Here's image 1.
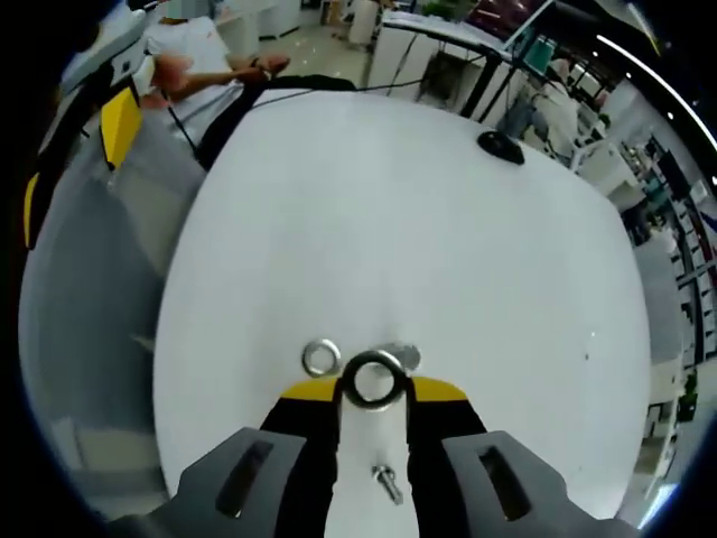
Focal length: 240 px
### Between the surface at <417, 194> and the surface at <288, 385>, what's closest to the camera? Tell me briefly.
It looks like the surface at <288, 385> is nearer.

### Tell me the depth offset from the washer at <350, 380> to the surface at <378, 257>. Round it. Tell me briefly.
The surface at <378, 257> is farther by 0.13 m.

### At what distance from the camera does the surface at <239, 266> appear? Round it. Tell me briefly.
Looks like 0.22 m.

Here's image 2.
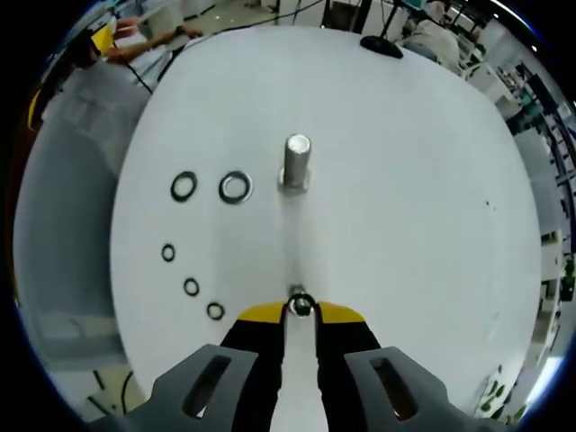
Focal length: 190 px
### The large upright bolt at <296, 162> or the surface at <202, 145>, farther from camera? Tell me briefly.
That's the surface at <202, 145>.

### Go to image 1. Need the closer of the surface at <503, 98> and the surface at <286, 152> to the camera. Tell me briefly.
That's the surface at <286, 152>.

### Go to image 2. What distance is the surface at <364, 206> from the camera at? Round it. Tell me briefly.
Maybe 0.19 m.

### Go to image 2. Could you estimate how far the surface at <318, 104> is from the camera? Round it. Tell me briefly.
About 0.22 m from the camera.

